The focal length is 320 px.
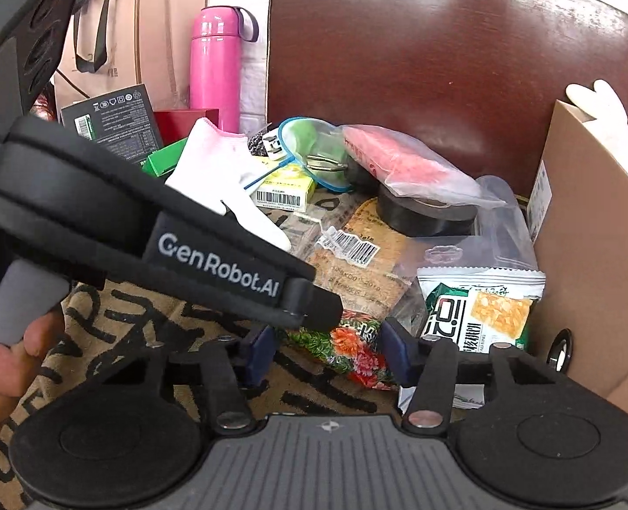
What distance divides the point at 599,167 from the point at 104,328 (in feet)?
0.91

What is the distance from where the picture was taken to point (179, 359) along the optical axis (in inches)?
3.33

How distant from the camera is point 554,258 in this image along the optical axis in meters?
0.15

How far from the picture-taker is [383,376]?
0.14 metres

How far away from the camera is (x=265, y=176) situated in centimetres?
26.0

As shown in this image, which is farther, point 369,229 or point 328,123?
point 328,123

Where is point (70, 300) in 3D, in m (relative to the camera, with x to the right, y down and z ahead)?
(-0.163, 0.031, 0.173)

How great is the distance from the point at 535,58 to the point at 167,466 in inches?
13.55

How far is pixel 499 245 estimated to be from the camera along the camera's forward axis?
0.627ft

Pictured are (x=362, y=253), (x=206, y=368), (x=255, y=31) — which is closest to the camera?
(x=206, y=368)

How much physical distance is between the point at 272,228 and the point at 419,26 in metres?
0.23

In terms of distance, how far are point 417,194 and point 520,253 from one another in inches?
3.18

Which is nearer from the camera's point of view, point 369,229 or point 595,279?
point 595,279

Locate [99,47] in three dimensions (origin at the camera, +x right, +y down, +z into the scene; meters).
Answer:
(-0.304, -0.282, 0.314)

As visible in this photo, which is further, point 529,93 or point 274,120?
point 274,120

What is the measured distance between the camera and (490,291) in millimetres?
143

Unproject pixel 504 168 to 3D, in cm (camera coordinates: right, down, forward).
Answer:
(18.6, -8.4, 27.4)

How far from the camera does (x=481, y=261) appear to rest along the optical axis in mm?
180

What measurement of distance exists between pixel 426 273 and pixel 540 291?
64 mm

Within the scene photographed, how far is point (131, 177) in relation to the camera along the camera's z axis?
4.6 cm

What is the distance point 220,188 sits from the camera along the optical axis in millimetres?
225

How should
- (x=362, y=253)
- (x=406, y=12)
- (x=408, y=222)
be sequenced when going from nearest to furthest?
1. (x=362, y=253)
2. (x=408, y=222)
3. (x=406, y=12)

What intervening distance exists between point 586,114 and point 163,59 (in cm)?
46.2
